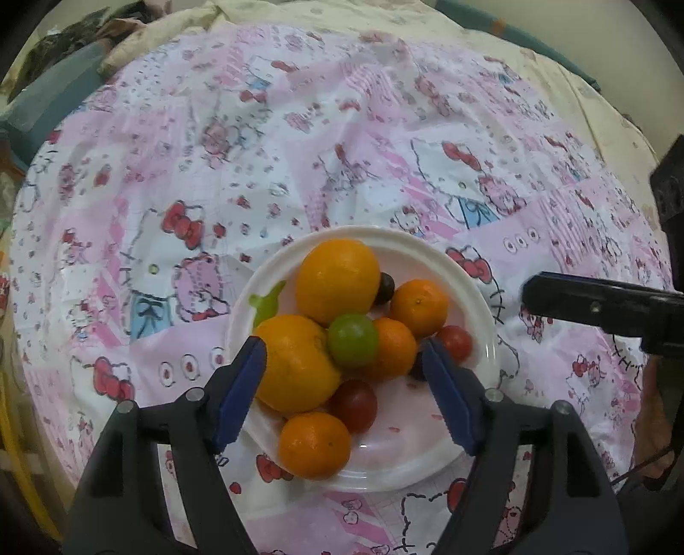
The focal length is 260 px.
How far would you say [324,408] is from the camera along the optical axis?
154 mm

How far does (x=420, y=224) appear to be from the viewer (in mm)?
235

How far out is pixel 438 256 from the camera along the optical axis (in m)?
0.21

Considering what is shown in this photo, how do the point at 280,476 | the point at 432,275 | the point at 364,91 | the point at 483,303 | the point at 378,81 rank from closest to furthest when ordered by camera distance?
the point at 280,476 → the point at 483,303 → the point at 432,275 → the point at 364,91 → the point at 378,81

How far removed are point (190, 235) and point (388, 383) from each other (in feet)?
0.67

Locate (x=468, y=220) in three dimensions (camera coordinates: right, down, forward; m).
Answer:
(0.126, -0.054, 0.241)

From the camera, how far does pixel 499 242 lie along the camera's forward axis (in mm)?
231

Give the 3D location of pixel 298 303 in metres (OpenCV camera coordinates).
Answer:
(-0.030, 0.019, 0.170)

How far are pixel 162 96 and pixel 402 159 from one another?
0.38 m

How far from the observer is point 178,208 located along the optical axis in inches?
8.33

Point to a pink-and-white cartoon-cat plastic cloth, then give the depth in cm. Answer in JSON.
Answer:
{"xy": [299, 150], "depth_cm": 24.7}

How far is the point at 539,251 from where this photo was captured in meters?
0.23

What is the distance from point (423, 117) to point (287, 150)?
0.653ft

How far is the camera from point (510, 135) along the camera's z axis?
0.28 meters

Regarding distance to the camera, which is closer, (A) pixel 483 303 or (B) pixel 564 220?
(A) pixel 483 303

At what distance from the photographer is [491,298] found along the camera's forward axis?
0.21 meters

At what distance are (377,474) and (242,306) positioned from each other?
5.81 inches

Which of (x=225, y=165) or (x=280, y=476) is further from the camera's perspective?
(x=225, y=165)
